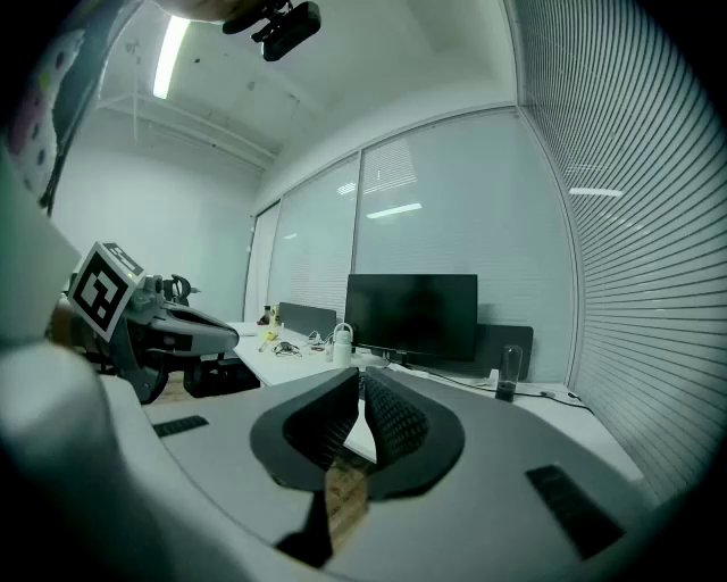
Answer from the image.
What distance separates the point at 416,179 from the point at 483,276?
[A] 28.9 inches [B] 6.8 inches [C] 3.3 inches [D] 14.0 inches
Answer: A
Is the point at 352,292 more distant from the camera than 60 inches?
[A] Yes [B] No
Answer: B
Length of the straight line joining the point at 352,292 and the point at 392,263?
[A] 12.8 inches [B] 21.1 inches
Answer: A
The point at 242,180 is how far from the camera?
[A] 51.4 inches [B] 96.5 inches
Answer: B
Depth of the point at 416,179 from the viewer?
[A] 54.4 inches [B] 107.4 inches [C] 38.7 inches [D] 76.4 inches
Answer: C
